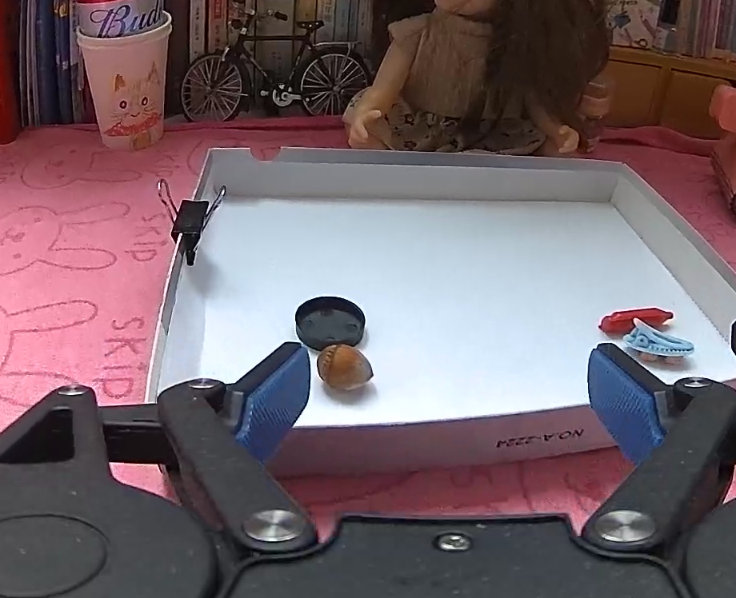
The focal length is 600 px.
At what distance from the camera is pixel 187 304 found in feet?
0.93

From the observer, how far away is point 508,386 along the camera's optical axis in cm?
27.2

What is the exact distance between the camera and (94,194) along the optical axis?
15.01 inches

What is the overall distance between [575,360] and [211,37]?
0.41 metres

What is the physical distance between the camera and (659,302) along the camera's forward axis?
12.98 inches

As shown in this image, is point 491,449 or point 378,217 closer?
point 491,449

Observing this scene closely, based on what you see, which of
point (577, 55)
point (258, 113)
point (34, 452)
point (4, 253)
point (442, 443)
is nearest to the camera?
point (34, 452)

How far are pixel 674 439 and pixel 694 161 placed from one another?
546 mm

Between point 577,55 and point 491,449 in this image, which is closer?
point 491,449

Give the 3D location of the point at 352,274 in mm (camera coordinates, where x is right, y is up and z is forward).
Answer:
(-9, 13, 332)

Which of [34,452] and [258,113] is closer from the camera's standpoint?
[34,452]

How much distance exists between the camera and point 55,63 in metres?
0.44

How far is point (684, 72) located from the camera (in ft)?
1.72

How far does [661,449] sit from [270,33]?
501 millimetres

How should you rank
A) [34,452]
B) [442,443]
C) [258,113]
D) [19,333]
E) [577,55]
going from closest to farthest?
[34,452], [442,443], [19,333], [577,55], [258,113]

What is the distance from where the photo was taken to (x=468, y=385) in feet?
0.89

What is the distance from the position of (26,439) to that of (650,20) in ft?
2.00

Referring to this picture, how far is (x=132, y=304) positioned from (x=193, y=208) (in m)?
0.06

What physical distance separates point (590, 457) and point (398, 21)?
35.1cm

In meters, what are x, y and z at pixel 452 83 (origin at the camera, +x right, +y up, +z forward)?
(0.063, 0.165, 0.435)

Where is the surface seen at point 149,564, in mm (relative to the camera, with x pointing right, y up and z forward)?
(-24, -29, 57)

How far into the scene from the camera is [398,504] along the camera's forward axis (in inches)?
8.61

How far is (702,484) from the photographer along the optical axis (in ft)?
0.23
